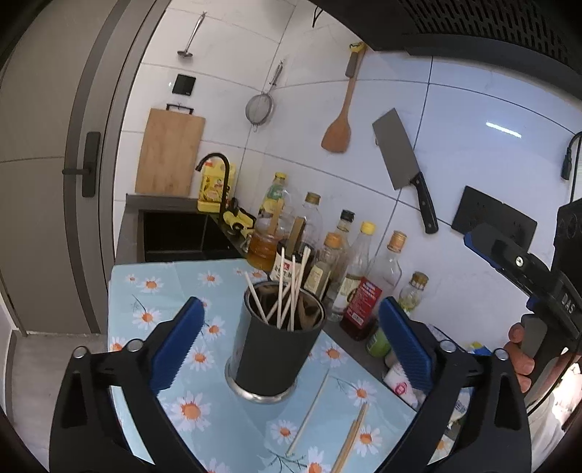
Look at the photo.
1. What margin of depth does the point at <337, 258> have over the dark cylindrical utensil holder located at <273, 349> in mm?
about 245 mm
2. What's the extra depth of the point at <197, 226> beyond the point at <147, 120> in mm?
about 265 mm
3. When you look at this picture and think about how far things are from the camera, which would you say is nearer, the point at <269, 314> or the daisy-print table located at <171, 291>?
the point at <269, 314>
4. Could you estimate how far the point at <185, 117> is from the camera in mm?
about 760 mm
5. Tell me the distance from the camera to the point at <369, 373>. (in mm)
about 361 mm
